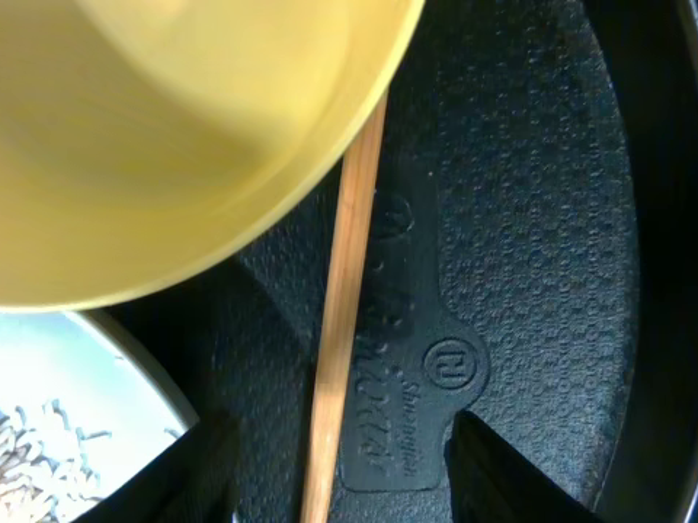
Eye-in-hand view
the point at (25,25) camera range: 10.5 cm
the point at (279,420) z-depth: 12.2 cm
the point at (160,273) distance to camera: 6.9 cm
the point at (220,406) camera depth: 12.2 cm
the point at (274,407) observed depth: 12.2 cm
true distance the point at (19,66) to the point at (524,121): 11.6 cm
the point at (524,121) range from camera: 10.8 cm
